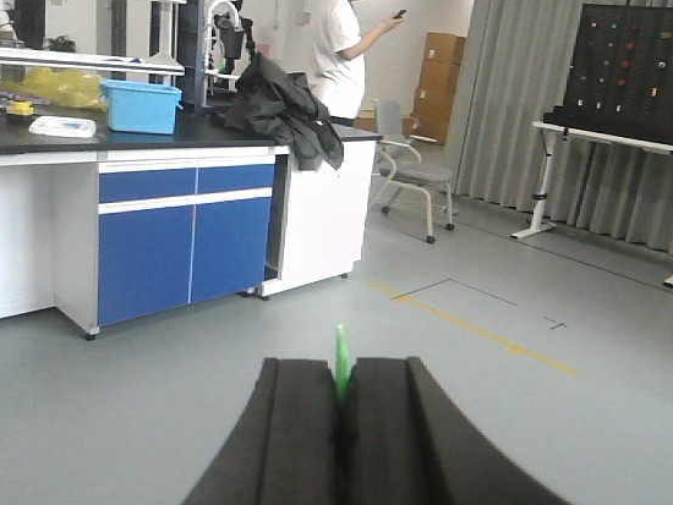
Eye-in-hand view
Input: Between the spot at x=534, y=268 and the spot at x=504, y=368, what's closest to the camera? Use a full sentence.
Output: The spot at x=534, y=268 and the spot at x=504, y=368 differ in depth, and the closer of them is the spot at x=504, y=368.
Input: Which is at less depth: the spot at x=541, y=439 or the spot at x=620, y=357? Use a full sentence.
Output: Looking at the spot at x=541, y=439 and the spot at x=620, y=357, what sits nearer the lens is the spot at x=541, y=439.
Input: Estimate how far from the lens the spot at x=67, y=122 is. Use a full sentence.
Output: Relative to the camera, the spot at x=67, y=122 sits at a depth of 2.10 meters.
